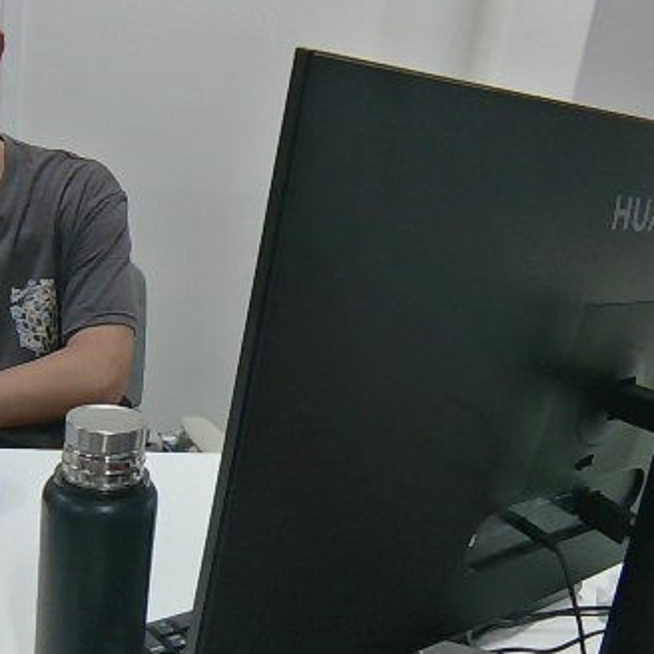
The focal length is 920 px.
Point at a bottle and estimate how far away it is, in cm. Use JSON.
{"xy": [98, 497], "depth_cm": 55.5}
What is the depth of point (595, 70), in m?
1.647
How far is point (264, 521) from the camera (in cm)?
42.3
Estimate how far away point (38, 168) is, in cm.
118.3
